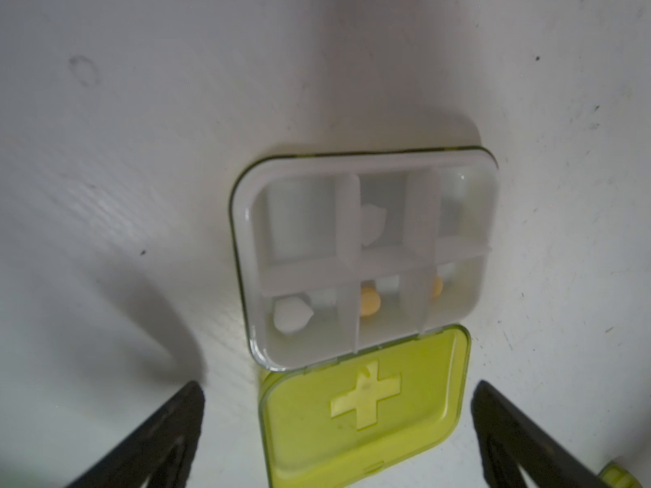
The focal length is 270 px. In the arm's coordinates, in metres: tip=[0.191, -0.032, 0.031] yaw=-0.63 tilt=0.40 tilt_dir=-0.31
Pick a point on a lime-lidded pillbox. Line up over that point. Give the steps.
Lime-lidded pillbox: pixel (362, 390)
Going straight down, the gripper lands at: (319, 358)
Error right in the picture ≈ 0.020 m
Error up in the picture ≈ -0.025 m
Picture right, in the arm's axes = (cos(yaw), sin(yaw)) = (cos(-0.63), sin(-0.63)) = (0.808, -0.589)
Picture up, in the arm's axes = (-sin(yaw), cos(yaw)) = (0.589, 0.808)
Move = error right × picture right + error up × picture up = 0.020 × (0.808, -0.589) + (-0.025) × (0.589, 0.808) = (0.001, -0.032) m
Target = tip + move = (0.191, -0.032) + (0.001, -0.032) = (0.192, -0.064) m
Length of the move = √(0.001² + (-0.032)²) = 0.032 m
Lined up to begin with (within 0.02 m)? 0.032 ≥ 0.02, so no
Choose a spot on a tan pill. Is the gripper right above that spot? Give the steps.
Tan pill: pixel (370, 297)
Going straight down, the gripper lands at: (319, 358)
Error right in the picture ≈ 0.021 m
Error up in the picture ≈ 0.024 m
Picture right, in the arm's axes = (cos(yaw), sin(yaw)) = (cos(-0.63), sin(-0.63)) = (0.808, -0.589)
Picture up, in the arm's axes = (-sin(yaw), cos(yaw)) = (0.589, 0.808)
Move = error right × picture right + error up × picture up = 0.021 × (0.808, -0.589) + 0.024 × (0.589, 0.808) = (0.031, 0.007) m
Target = tip + move = (0.191, -0.032) + (0.031, 0.007) = (0.222, -0.025) m
Length of the move = √(0.031² + 0.007²) = 0.032 m
Lined up (within 0.02 m)? 0.032 ≥ 0.02, so no
